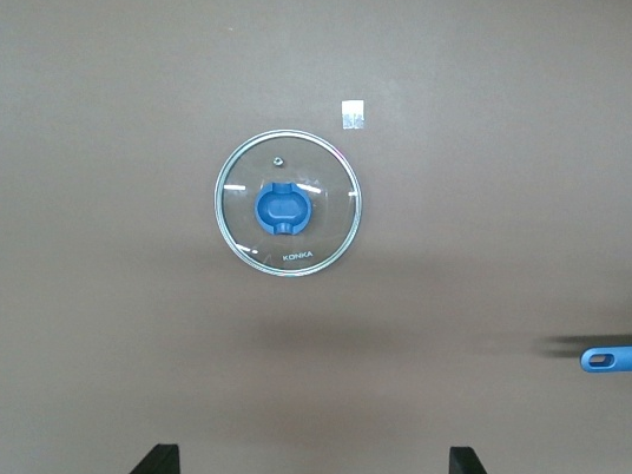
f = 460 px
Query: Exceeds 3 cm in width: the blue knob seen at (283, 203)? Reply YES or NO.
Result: YES
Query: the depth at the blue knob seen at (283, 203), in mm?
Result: about 488 mm
